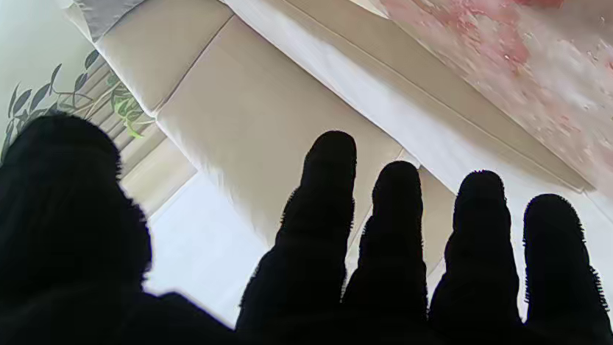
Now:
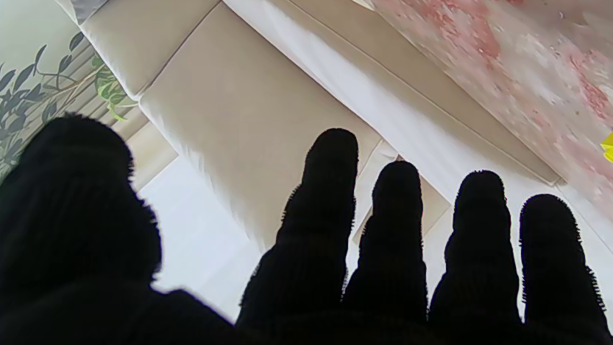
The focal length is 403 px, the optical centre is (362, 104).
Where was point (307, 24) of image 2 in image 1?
[321, 35]
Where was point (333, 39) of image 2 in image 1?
[349, 49]
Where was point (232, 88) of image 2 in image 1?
[248, 101]
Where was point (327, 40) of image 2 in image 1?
[343, 50]
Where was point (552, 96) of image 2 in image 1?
[586, 101]
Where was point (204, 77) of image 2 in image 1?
[219, 91]
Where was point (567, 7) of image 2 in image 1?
[611, 12]
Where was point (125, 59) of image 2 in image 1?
[139, 75]
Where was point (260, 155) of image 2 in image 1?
[279, 168]
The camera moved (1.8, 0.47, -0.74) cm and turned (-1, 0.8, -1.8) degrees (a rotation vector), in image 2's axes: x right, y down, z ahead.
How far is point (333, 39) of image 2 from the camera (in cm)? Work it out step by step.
Same point in image 1: (349, 49)
Lens distortion: small
With the camera's turn undone = (349, 49) rotated by (1, -0.8, 1.8) degrees = (345, 41)
Parallax in x = 345 − 333 = 12 px
Pixels from centre = 345 − 362 = -17 px
Depth = (focal length × move right − pixels from centre × move ahead) ÷ parallax = (403 × 1.8 − (-17) × (-0.74)) ÷ 12 = (725.4 − 12.58) ÷ 12 = 712.82 ÷ 12 = 59.4 cm
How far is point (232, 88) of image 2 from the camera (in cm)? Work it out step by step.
Same point in image 1: (248, 101)
Lens distortion: small
With the camera's turn undone = (248, 101) rotated by (1, -0.8, 1.8) degrees = (242, 90)
Parallax in x = 242 − 232 = 10 px
Pixels from centre = 242 − 362 = -120 px
Depth = (focal length × move right − pixels from centre × move ahead) ÷ parallax = (403 × 1.8 − (-120) × (-0.74)) ÷ 10 = (725.4 − 88.8) ÷ 10 = 636.6 ÷ 10 = 63.7 cm
